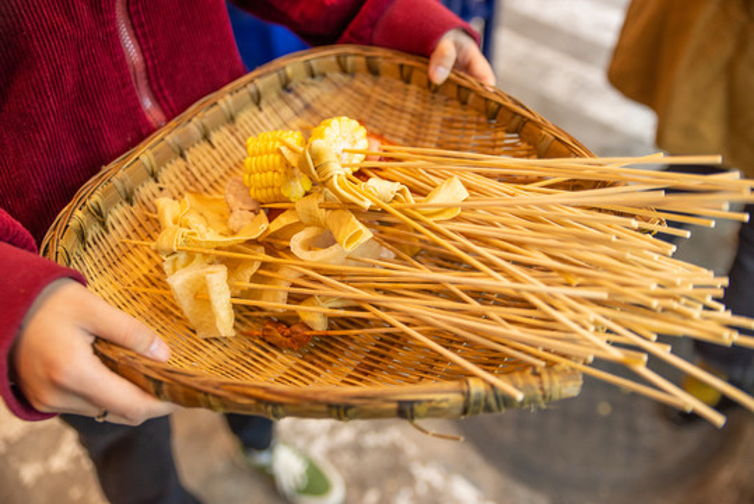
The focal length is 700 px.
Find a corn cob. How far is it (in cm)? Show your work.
Location: (274, 167)
Edges: (270, 132), (279, 202)
Size in the image = √((279 − 270)² + (202 − 132)²) = 71 px
True size ≈ 5.0 cm
Depth = focal length × true size / size in the image = 700 × 5.0 / 71 = 49.3 cm
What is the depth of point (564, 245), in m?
0.43
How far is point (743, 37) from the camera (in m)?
0.62
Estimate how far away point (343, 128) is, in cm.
49.4
